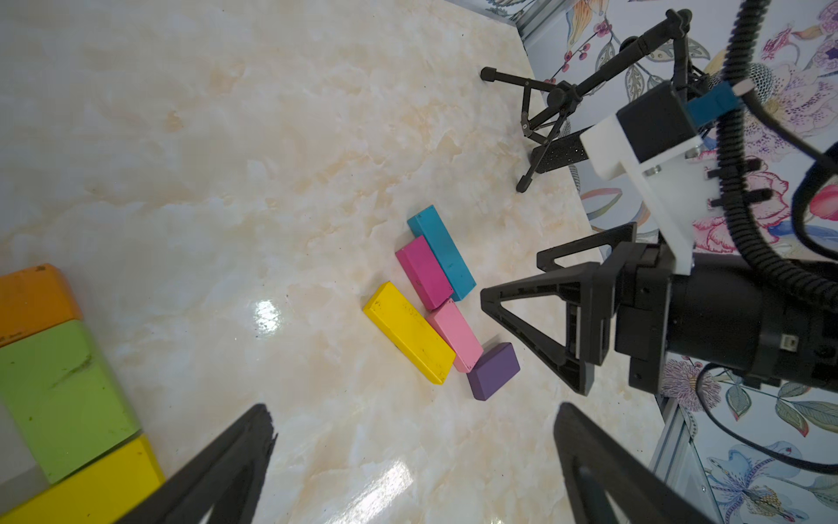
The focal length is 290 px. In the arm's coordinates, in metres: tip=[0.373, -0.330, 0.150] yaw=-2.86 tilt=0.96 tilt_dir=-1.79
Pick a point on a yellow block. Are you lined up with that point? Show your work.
Yellow block: pixel (90, 494)
Where the gripper would land if lowered straight down: (302, 392)
Error right in the image ≈ -0.093 m
Error up in the image ≈ -0.036 m
Image right, in the arm's axes = (cos(yaw), sin(yaw)) = (cos(-2.86), sin(-2.86)) = (-0.961, -0.278)
Image up, in the arm's axes = (-sin(yaw), cos(yaw)) = (0.278, -0.961)
Move = error right × image right + error up × image up = -0.093 × (-0.961, -0.278) + (-0.036) × (0.278, -0.961) = (0.079, 0.060) m
New position = tip + move = (0.373, -0.330) + (0.079, 0.060) = (0.452, -0.270) m
Length of the move = √(0.079² + 0.060²) = 0.099 m
Lined up (within 0.02 m)? 0.099 ≥ 0.02, so no
